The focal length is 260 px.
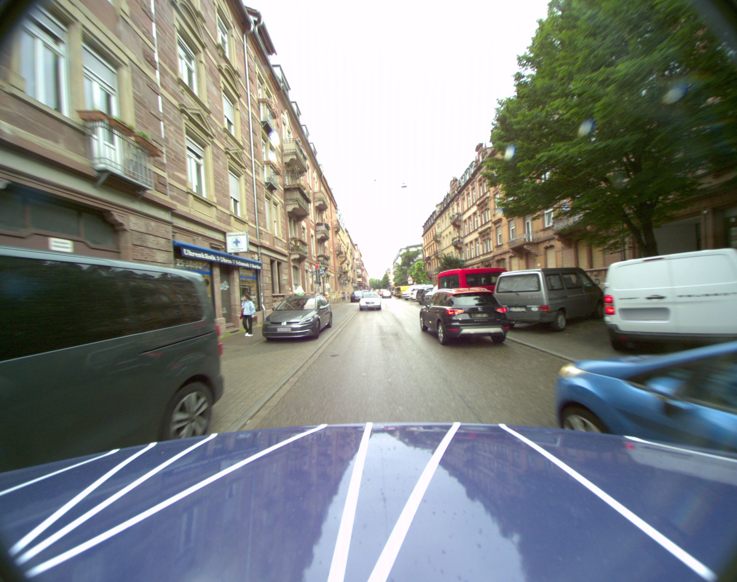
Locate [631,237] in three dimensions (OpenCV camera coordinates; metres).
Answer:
(10.66, -2.31, 10.56)

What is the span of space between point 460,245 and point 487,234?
8418 mm

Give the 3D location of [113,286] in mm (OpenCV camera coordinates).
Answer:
(-2053, -63, 2071)

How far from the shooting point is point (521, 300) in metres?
7.97

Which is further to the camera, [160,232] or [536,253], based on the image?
[536,253]

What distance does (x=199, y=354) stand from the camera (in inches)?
109

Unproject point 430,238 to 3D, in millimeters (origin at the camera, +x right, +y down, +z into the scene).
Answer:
(14891, -13719, 63991)

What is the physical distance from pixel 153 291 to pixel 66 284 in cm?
67

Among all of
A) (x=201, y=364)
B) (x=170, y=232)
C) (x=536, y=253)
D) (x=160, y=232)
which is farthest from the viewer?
(x=536, y=253)

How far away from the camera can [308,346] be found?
26.5 feet

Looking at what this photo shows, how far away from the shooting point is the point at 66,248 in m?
5.07

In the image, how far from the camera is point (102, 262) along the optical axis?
5738 mm

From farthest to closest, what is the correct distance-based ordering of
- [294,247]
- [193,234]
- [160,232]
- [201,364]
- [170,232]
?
[294,247] → [193,234] → [170,232] → [160,232] → [201,364]

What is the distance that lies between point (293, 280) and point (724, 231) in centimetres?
2166

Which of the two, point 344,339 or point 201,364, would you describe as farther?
point 344,339

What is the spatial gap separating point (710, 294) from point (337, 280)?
36540mm

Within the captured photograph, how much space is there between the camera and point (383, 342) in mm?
8406

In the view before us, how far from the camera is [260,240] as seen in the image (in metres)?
13.3

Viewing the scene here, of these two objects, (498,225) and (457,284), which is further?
(498,225)

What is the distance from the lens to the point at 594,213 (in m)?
9.17

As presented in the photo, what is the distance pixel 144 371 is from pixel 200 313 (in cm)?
98

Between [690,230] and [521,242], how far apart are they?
9759 millimetres

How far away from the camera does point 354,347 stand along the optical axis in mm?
7697
